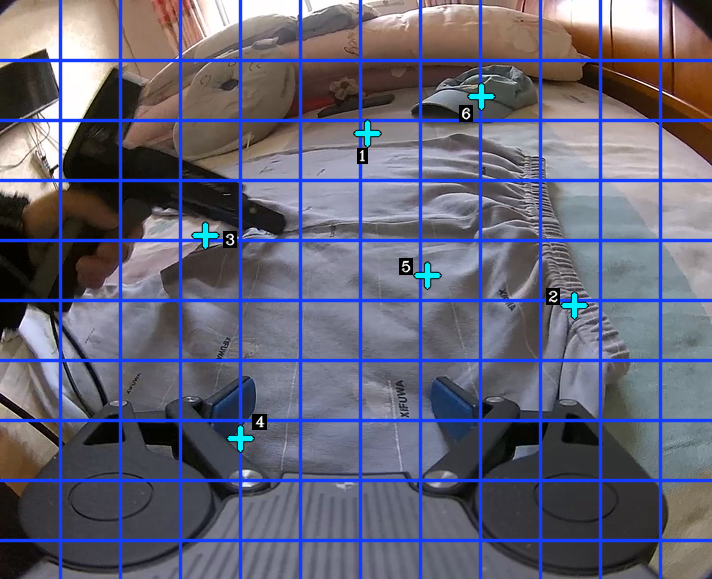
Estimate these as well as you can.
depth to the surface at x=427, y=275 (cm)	20.0
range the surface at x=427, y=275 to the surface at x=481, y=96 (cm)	42.1
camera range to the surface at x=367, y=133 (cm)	44.8
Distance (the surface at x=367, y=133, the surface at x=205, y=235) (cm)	28.2
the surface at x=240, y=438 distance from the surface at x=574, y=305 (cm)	18.7
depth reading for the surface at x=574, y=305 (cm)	14.5
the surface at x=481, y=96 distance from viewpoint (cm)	42.2
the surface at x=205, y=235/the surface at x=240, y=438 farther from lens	surface at x=205, y=235
